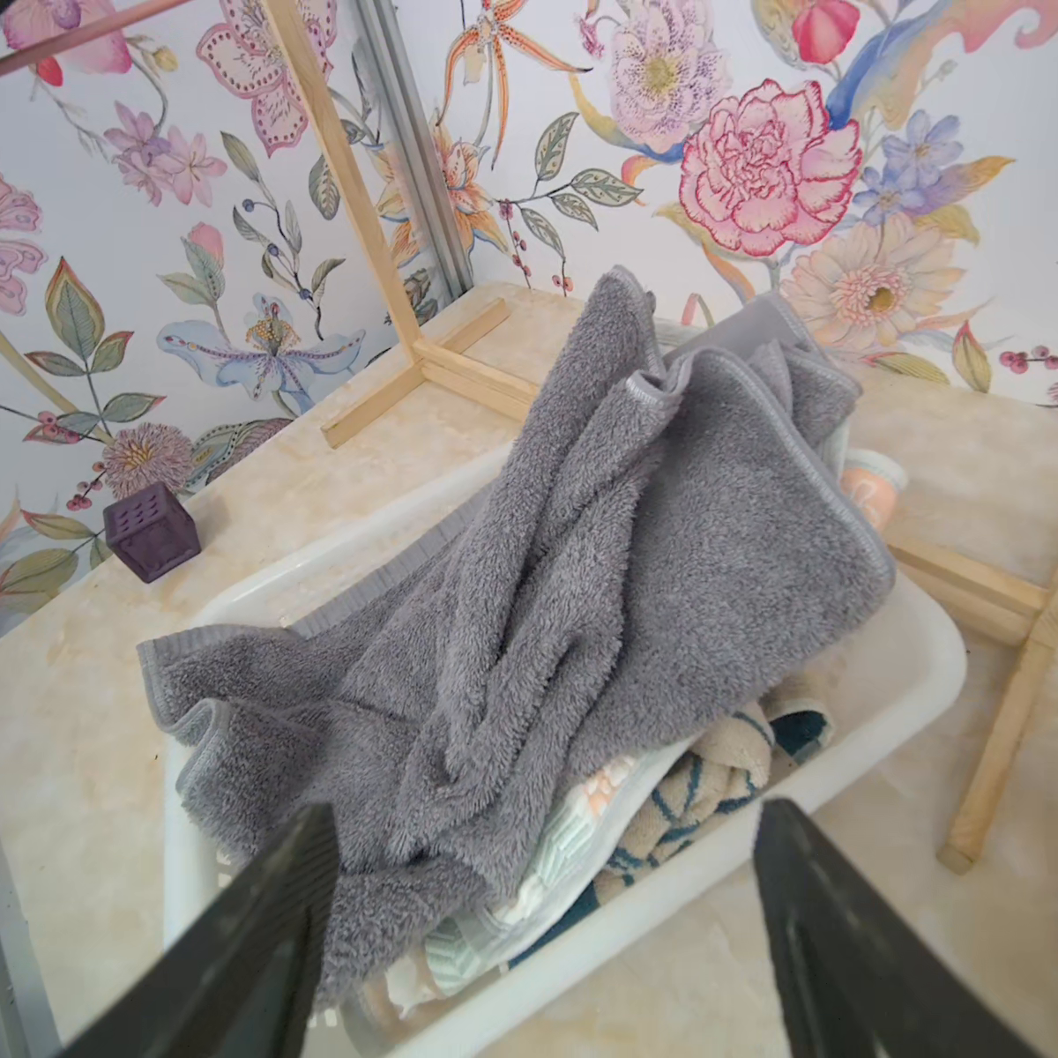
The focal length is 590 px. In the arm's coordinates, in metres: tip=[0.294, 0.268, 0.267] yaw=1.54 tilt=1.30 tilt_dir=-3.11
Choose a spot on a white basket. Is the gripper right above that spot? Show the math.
White basket: pixel (902, 655)
Going straight down, the gripper lands: below the picture
Offset right in the picture ~ 0.131 m
Offset up in the picture ~ 0.123 m
Picture right, in the arm's axes = (cos(yaw), sin(yaw)) = (cos(1.54), sin(1.54)) = (0.031, 1.000)
Picture up, in the arm's axes = (-sin(yaw), cos(yaw)) = (-1.000, 0.031)
Move = offset right * picture right + offset up * picture up = 0.131 * (0.031, 1.000) + 0.123 * (-1.000, 0.031) = (-0.119, 0.135) m
Goal = tip + move = (0.294, 0.268) + (-0.119, 0.135) = (0.175, 0.403) m
Length of the move = sqrt((-0.119)**2 + 0.135**2) = 0.180 m
Lined up (within 0.02 m)? 0.180 >= 0.02, so no
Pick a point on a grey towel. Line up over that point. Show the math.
Grey towel: pixel (661, 556)
Going straight down, the gripper lands: below the picture
Offset right in the picture ~ 0.029 m
Offset up in the picture ~ 0.153 m
Picture right, in the arm's axes = (cos(yaw), sin(yaw)) = (cos(1.54), sin(1.54)) = (0.031, 1.000)
Picture up, in the arm's axes = (-sin(yaw), cos(yaw)) = (-1.000, 0.031)
Move = offset right * picture right + offset up * picture up = 0.029 * (0.031, 1.000) + 0.153 * (-1.000, 0.031) = (-0.152, 0.034) m
Goal = tip + move = (0.294, 0.268) + (-0.152, 0.034) = (0.142, 0.302) m
Length of the move = sqrt((-0.152)**2 + 0.034**2) = 0.156 m
Lined up to begin with (within 0.02 m)? 0.156 >= 0.02, so no
